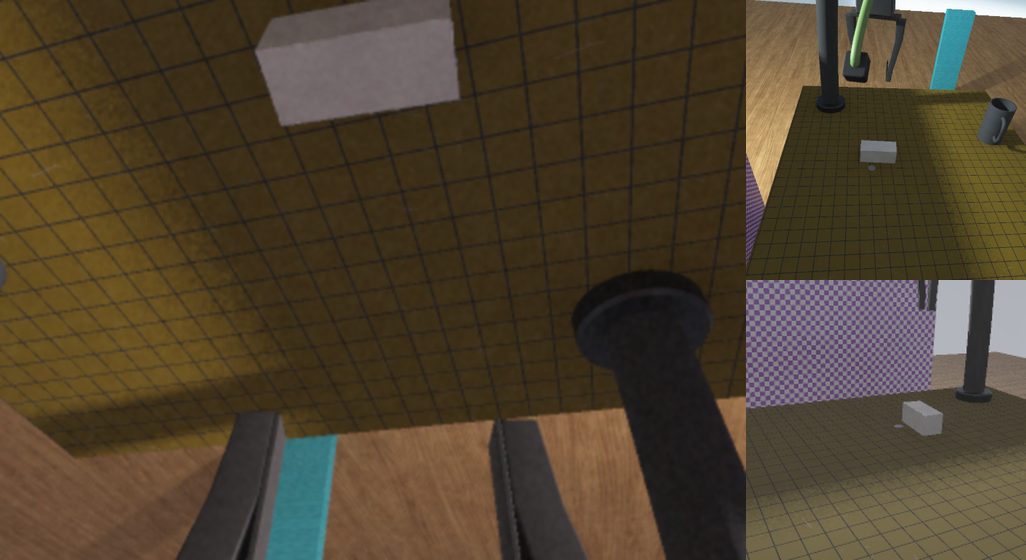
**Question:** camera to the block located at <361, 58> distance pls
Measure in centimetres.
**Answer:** 25.1 centimetres

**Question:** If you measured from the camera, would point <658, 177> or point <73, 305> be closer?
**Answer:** point <658, 177>

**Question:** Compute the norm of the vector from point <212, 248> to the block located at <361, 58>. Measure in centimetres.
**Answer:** 19.3 centimetres

